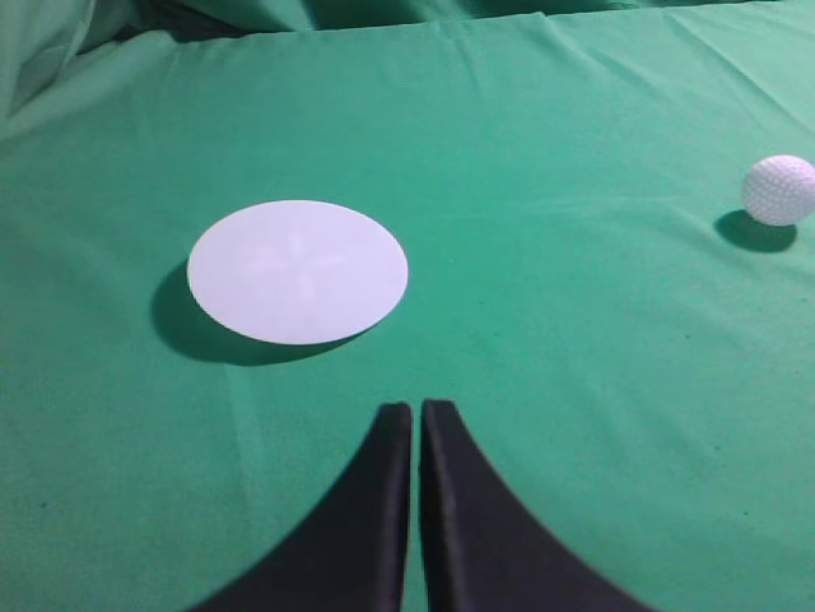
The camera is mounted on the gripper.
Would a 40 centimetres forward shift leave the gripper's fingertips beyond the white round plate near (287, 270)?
yes
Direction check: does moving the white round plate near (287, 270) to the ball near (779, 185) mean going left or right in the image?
right
